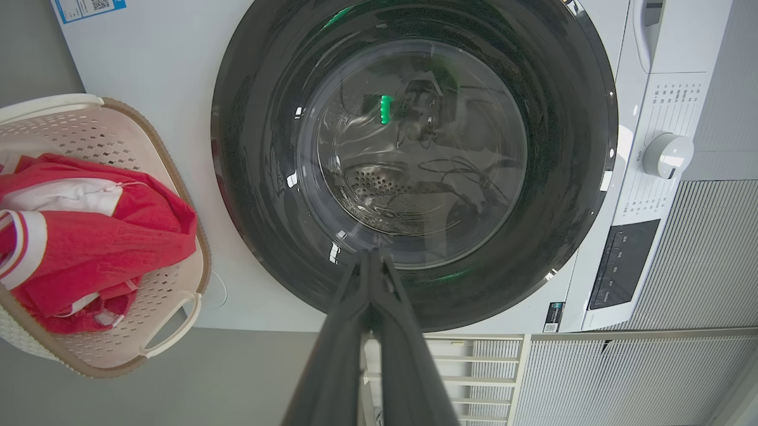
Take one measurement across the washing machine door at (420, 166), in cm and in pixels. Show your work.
Real span ≈ 44.5 cm
Edges: (214, 166), (613, 166)
Span in the image = 613 - 214 = 399 px
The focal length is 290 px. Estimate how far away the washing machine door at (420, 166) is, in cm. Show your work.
Depth = focal length × real span / span in the image = 290 × 44.5 / 399 = 32.3 cm
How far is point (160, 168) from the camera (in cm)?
37.5
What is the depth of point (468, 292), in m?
0.381
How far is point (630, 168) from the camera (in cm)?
32.4
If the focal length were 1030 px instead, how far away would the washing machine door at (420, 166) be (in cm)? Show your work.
Depth = focal length × real span / span in the image = 1030 × 44.5 / 399 = 114.9 cm
